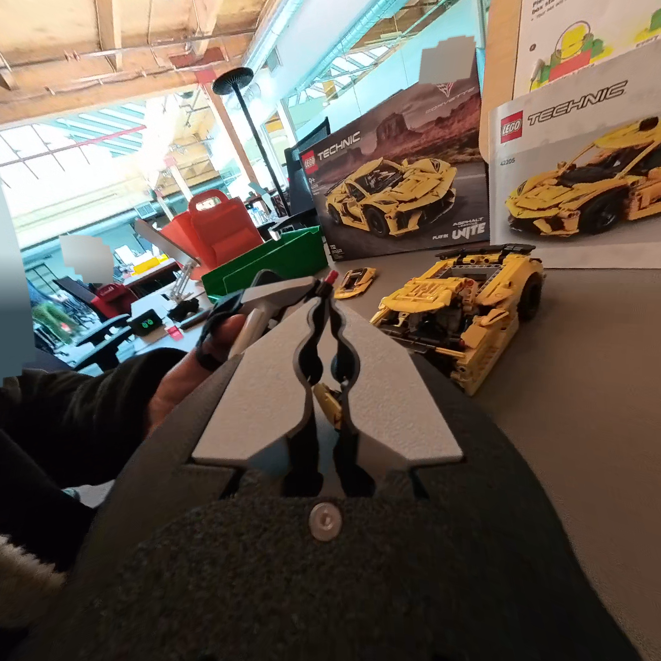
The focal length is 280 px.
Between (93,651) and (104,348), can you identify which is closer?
(93,651)

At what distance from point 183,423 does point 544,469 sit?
0.204 m

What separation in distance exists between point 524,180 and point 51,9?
17.462ft

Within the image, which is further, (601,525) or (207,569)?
(601,525)

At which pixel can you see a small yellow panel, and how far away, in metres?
(356, 282), 0.524 metres

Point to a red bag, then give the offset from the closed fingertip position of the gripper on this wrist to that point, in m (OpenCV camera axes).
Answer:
[221,232], offset (-0.437, -0.380, 0.966)

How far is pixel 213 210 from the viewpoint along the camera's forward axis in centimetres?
109.0

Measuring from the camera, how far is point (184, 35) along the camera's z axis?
4201 millimetres

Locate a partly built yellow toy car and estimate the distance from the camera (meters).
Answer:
(461, 304), 0.258 meters

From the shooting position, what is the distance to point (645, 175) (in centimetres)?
26.1

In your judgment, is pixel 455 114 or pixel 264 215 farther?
pixel 264 215

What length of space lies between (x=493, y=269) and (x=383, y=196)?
0.332m

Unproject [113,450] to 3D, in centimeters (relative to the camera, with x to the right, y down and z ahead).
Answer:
(-17.9, 9.9, 22.8)

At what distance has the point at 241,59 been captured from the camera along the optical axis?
15.143ft

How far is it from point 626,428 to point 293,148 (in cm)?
167.5

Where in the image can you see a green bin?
(272, 264)

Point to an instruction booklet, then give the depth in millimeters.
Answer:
(579, 171), 292 millimeters

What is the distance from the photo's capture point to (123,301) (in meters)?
2.681

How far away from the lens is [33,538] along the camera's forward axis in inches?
7.59

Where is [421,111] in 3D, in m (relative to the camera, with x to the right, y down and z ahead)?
(0.145, -0.350, 0.443)

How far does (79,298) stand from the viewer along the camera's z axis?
2.443 m

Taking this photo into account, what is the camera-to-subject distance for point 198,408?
2.98 inches
